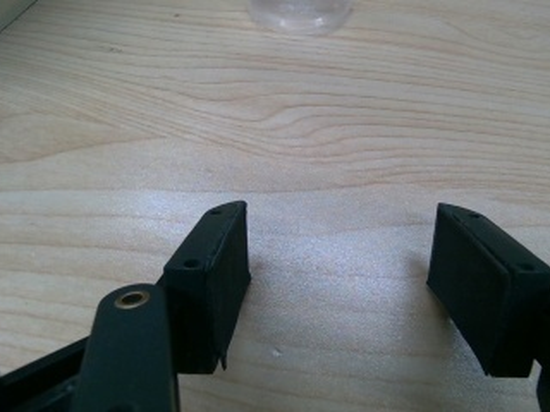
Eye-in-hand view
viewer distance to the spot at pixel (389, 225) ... 0.115 m.
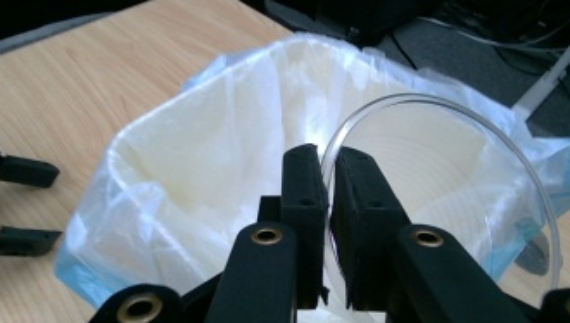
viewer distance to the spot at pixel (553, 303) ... 0.055 m.
